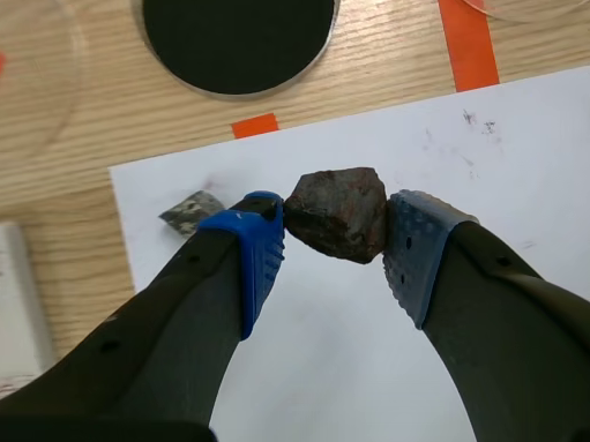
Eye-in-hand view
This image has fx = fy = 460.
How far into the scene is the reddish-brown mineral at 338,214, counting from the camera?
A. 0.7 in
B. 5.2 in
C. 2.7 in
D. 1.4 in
B.

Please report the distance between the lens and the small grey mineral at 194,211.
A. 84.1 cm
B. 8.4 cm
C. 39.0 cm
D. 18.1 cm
D.

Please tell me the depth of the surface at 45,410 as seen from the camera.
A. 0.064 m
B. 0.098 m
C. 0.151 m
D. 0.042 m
A.

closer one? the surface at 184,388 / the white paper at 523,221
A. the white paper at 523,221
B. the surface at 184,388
B.

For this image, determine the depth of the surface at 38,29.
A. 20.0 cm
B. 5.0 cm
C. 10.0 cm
A.

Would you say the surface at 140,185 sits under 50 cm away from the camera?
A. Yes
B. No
A.

